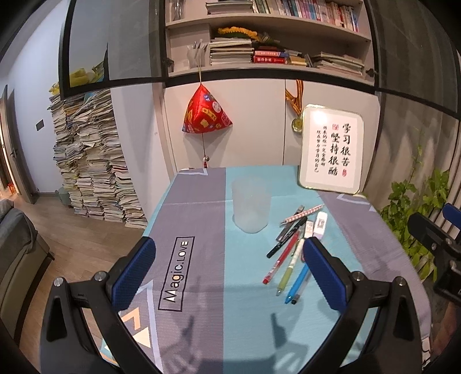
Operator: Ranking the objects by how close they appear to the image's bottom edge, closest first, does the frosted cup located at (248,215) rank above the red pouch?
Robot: Yes.
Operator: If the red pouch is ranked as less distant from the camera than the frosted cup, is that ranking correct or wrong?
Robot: Wrong.
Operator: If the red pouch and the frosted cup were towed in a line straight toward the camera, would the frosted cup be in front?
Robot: Yes.
